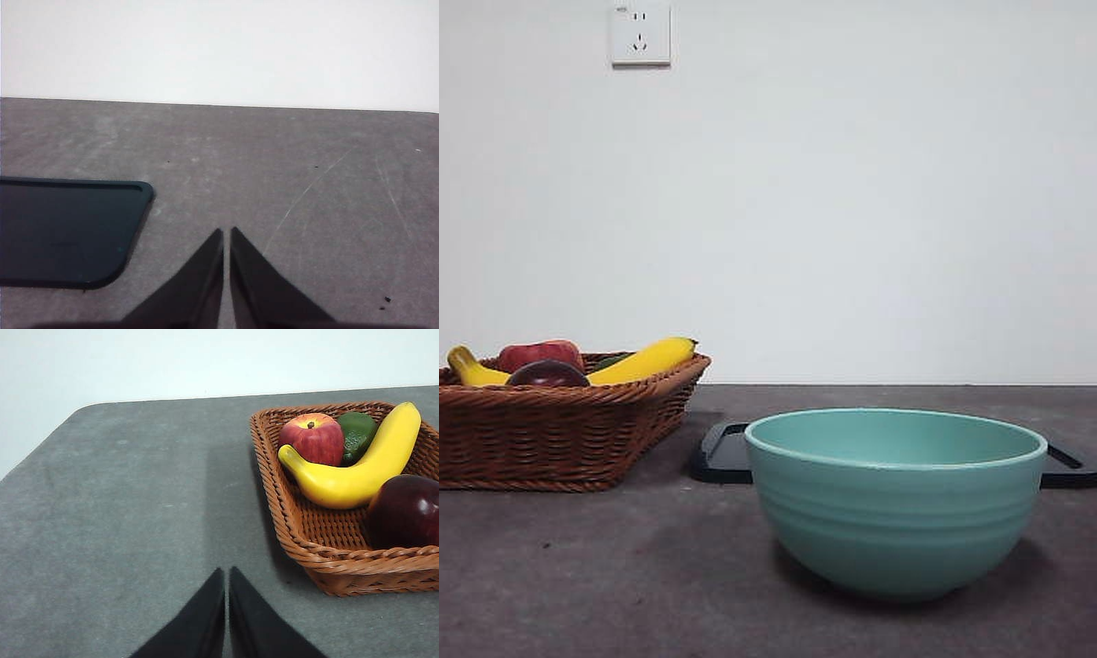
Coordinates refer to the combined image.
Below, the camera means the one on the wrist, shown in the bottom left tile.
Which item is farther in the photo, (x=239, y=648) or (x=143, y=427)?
(x=143, y=427)

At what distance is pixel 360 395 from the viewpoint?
670 mm

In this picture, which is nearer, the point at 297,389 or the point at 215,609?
the point at 215,609

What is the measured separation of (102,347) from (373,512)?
1.918 ft

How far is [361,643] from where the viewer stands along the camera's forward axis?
22.1 centimetres

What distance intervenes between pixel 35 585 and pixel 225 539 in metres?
0.163

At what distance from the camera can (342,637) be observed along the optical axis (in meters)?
0.226

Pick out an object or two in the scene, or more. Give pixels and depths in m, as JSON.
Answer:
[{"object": "plum", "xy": [413, 511], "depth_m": 0.247}, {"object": "banana", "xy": [360, 466], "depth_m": 0.318}, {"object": "apple", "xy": [311, 439], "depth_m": 0.332}, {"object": "basket", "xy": [311, 548], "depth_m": 0.212}, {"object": "green fruit", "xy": [356, 431], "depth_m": 0.373}]

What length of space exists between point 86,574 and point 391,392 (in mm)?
663

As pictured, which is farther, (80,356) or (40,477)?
(80,356)

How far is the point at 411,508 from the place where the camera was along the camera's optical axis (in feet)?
0.812

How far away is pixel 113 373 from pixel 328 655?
0.633m

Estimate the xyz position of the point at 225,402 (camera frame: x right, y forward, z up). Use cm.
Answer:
(1.3, 67.6, 18.2)

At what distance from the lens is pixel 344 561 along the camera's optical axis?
0.204m

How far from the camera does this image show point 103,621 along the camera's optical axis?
248mm

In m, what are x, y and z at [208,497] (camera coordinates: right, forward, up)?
(-0.012, 0.382, -0.004)

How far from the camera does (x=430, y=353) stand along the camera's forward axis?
0.678m

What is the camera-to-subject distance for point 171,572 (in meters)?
0.285
